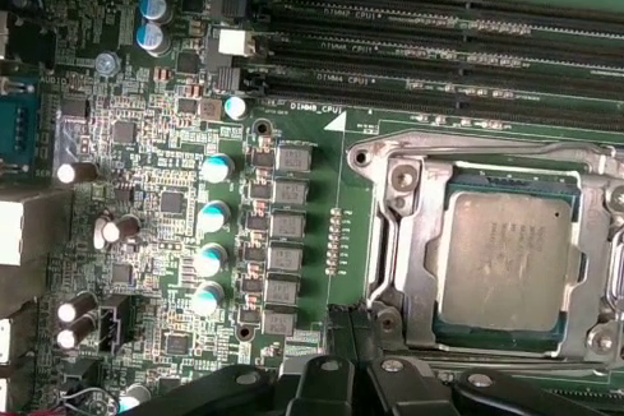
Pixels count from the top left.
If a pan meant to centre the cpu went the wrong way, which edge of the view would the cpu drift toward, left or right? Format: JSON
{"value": "right"}
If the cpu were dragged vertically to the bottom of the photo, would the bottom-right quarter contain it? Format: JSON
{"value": "yes"}
